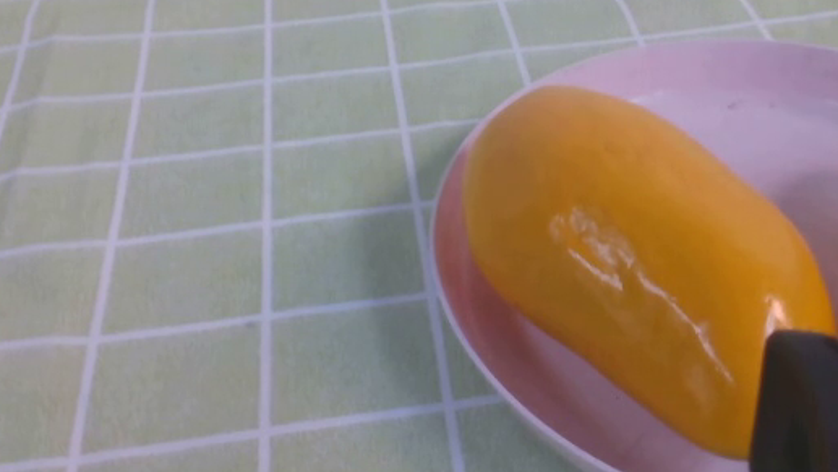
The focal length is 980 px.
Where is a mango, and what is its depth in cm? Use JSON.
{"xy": [610, 227], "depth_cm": 23.3}
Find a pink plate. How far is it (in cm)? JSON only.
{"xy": [804, 119], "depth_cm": 33.6}
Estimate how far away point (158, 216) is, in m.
0.321
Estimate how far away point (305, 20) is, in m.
0.406
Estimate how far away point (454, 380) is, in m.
0.266
